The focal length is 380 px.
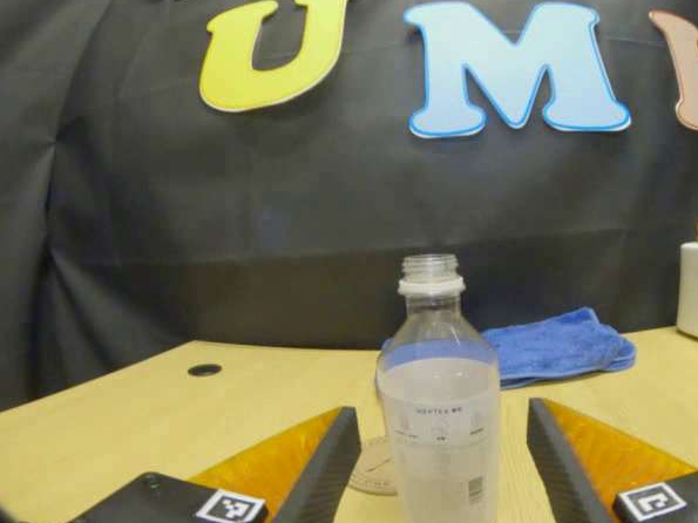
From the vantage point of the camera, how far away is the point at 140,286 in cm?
74.2

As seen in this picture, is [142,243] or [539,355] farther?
[142,243]

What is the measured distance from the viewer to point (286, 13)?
0.623 metres

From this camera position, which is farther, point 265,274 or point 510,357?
point 265,274

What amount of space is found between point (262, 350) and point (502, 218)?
0.513 meters

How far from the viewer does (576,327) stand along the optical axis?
492mm

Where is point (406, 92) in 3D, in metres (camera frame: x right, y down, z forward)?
(0.085, -0.325, 0.569)

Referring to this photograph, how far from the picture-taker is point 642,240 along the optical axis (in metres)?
0.485

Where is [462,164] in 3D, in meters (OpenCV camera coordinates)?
(0.175, -0.174, 0.550)

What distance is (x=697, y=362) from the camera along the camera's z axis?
32.3cm

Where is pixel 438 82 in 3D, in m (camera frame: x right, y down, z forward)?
(0.135, -0.341, 0.548)

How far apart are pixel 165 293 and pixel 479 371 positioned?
2.377 feet

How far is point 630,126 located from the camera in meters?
0.467

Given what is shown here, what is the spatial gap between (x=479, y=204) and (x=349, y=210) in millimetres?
209

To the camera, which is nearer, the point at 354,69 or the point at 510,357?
the point at 510,357

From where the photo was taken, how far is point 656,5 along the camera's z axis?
1.332ft

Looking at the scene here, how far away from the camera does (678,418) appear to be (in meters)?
0.233

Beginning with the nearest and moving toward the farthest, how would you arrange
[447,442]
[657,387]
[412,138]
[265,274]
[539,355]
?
[447,442]
[657,387]
[539,355]
[412,138]
[265,274]

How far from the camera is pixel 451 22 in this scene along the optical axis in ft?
1.752

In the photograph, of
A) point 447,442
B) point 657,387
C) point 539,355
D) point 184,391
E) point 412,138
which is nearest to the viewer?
point 447,442

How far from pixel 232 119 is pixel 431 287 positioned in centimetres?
63.1

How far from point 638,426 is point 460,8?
0.789m

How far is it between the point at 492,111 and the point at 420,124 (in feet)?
0.400
